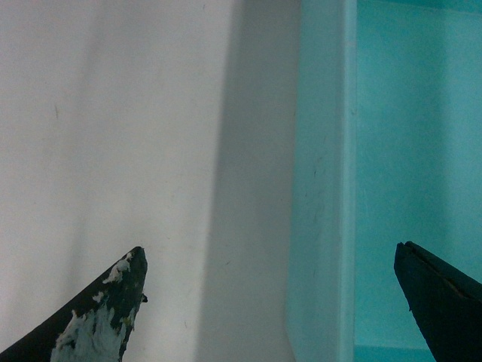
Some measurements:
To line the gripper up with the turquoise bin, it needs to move 7.6 cm right.
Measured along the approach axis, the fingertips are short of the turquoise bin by 9.1 cm.
